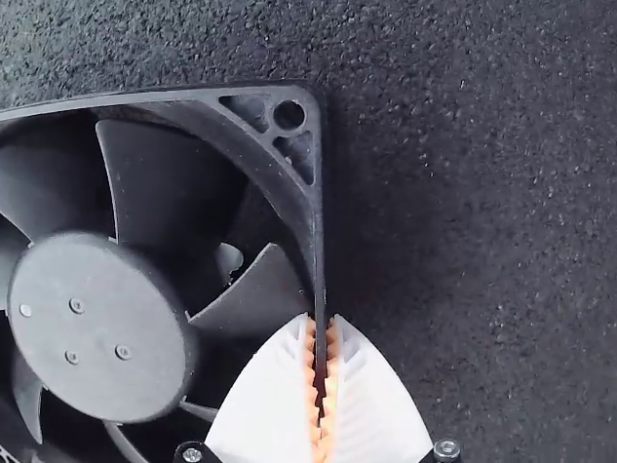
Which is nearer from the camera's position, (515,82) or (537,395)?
(515,82)

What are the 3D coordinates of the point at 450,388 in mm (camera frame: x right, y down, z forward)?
(36, 40, 128)

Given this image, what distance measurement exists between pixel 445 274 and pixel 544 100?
0.05m

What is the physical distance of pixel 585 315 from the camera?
0.12 meters

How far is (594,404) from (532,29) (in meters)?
0.10

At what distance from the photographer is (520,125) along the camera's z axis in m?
0.11

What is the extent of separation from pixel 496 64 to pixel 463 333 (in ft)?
0.21

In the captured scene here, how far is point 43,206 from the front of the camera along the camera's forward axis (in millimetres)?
108

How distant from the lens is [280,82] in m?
0.11

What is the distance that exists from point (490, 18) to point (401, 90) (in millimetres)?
27

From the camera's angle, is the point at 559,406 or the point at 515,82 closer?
the point at 515,82

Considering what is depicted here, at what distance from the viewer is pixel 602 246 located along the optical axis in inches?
4.53

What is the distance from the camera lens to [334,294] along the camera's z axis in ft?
0.40

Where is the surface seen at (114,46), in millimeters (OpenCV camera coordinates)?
(-44, -43, 108)

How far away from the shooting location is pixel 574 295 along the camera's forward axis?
119mm

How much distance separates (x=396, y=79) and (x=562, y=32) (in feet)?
0.14

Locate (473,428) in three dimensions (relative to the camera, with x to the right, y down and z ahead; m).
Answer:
(0.045, 0.054, 0.132)

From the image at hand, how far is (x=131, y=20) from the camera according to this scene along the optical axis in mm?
106

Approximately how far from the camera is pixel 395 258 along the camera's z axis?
119 mm

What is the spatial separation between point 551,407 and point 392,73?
99 mm

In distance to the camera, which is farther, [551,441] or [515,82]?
[551,441]
